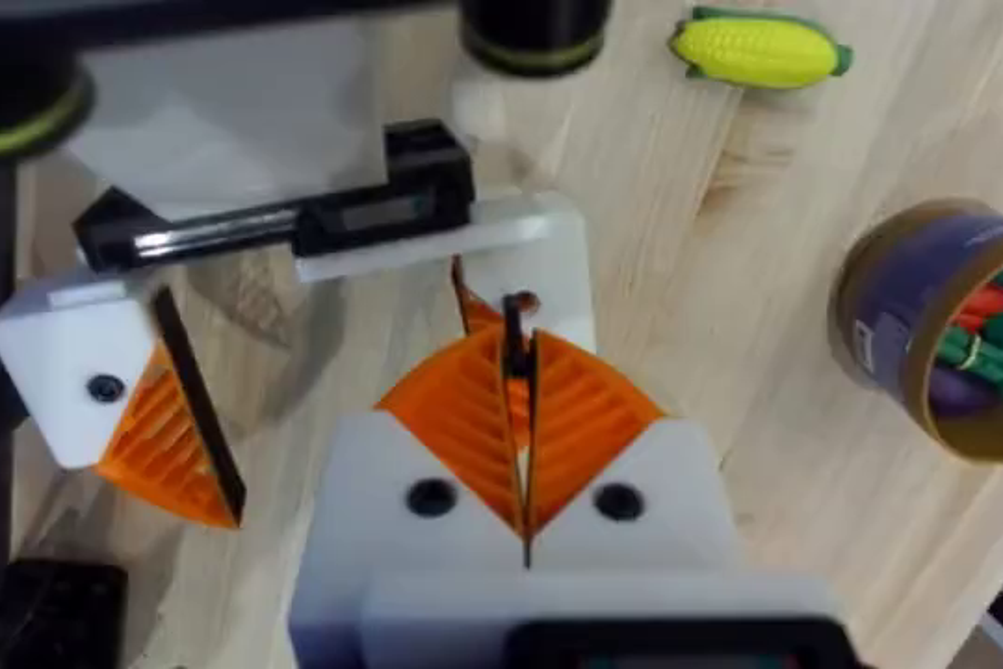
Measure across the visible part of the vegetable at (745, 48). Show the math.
Actual size: about 9.4 cm
Opposite edges: (669, 39), (852, 62)
Size in the image = sqrt((852 - 669)^2 + (62 - 39)^2) = 184 px
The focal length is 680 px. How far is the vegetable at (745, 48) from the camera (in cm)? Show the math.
Depth = focal length * actual size / size in the image = 680 * 9.4 / 184 = 34.7 cm
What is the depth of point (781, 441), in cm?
48.6
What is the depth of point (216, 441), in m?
0.234
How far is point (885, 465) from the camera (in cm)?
51.1
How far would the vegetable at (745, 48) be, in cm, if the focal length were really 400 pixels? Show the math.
Depth = focal length * actual size / size in the image = 400 * 9.4 / 184 = 20.4 cm
